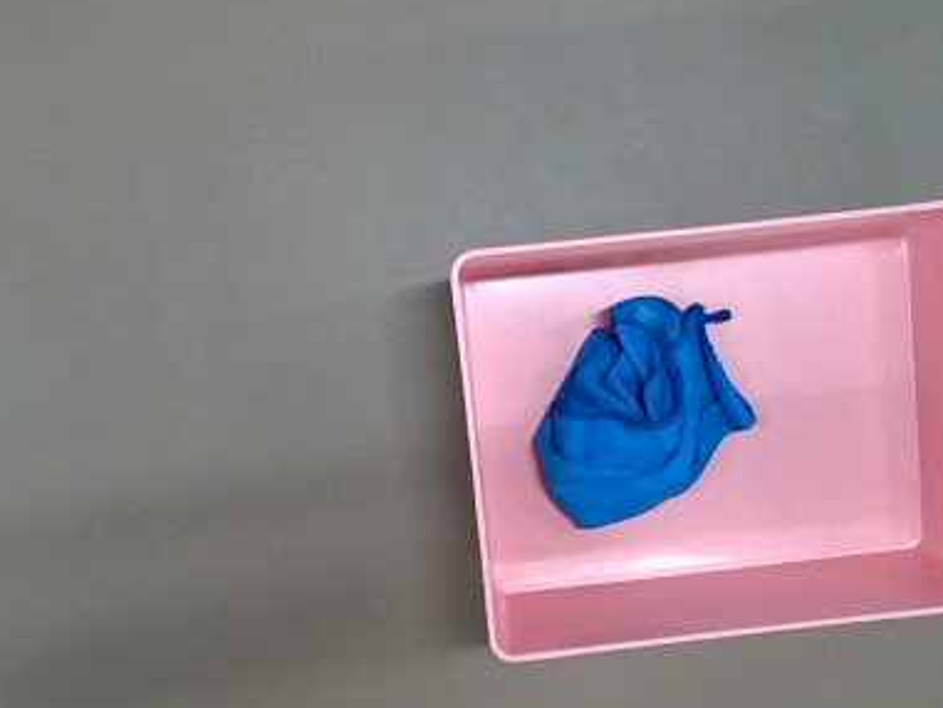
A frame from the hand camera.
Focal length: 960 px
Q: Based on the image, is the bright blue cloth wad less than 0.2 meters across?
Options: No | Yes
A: Yes
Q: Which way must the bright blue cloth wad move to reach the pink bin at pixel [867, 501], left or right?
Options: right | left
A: right
